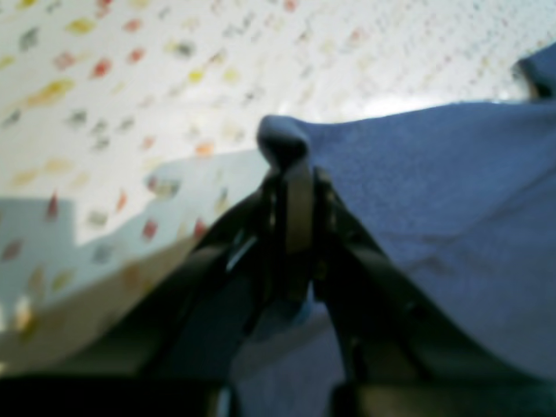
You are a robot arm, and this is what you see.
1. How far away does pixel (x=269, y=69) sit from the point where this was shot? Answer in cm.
It's about 24 cm away.
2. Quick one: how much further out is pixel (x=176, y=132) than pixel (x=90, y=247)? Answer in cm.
by 3 cm
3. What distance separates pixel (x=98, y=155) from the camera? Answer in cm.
Pixel (x=98, y=155) sits about 19 cm away.
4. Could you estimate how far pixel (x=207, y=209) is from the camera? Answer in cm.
The camera is 19 cm from pixel (x=207, y=209).
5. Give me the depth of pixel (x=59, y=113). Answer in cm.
19 cm.
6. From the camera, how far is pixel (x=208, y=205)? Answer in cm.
19 cm or so.
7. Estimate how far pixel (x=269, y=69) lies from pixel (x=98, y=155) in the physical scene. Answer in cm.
Looks like 13 cm.
